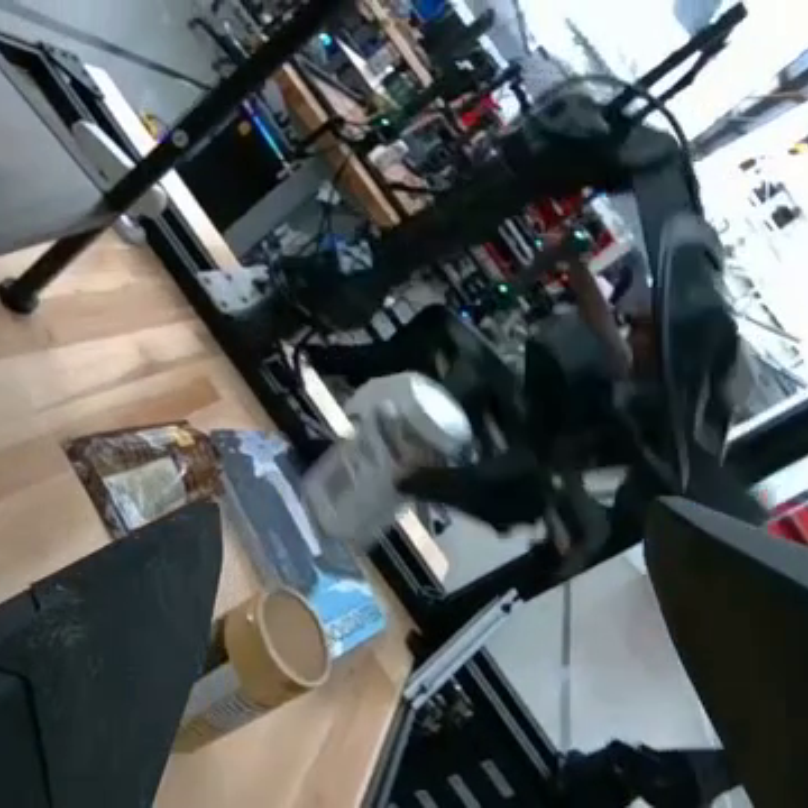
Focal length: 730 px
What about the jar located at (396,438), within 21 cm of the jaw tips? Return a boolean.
False
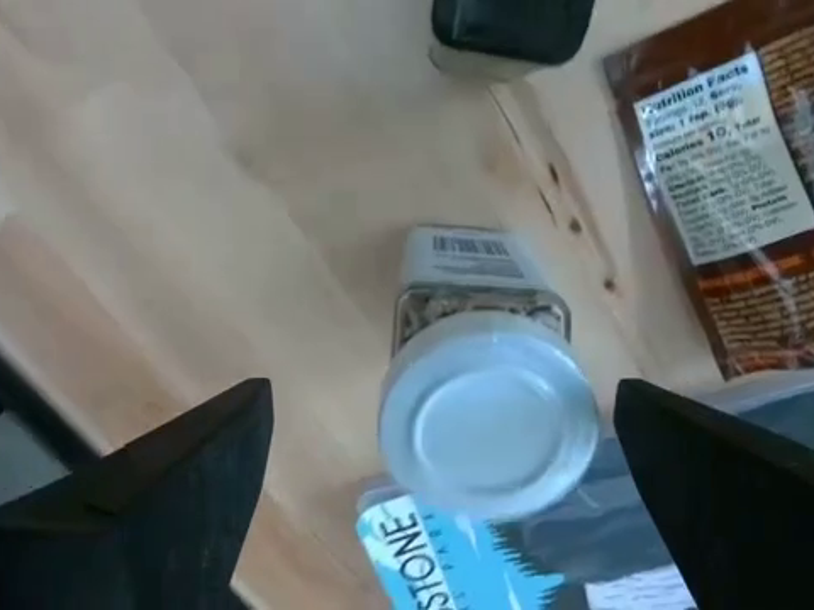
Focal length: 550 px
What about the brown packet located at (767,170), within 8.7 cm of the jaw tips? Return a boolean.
False
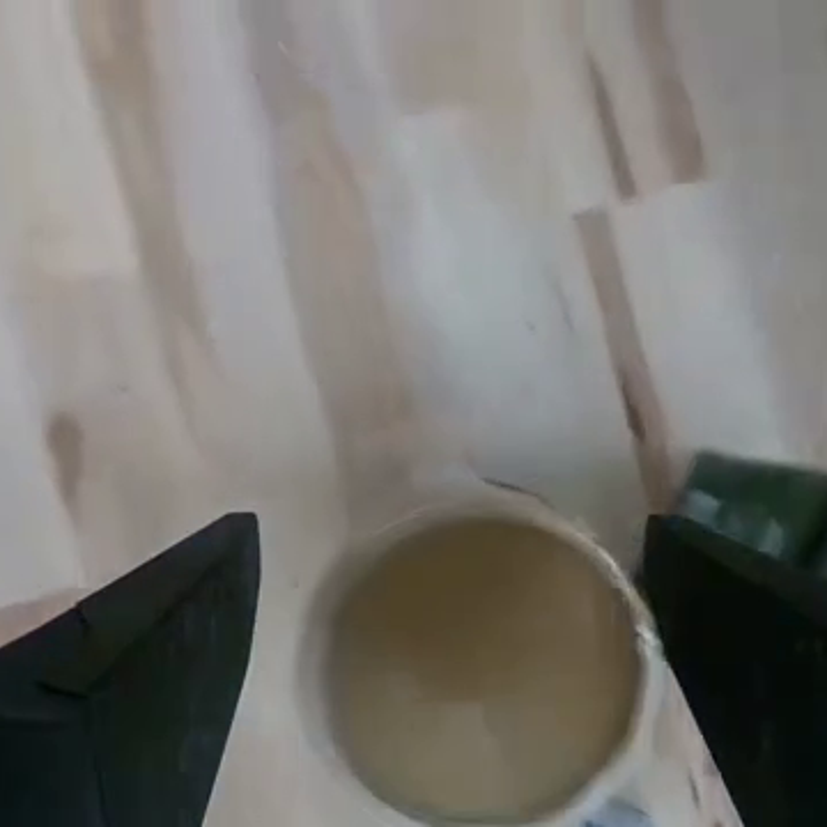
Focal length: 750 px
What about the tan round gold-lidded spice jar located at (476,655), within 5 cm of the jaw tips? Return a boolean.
True
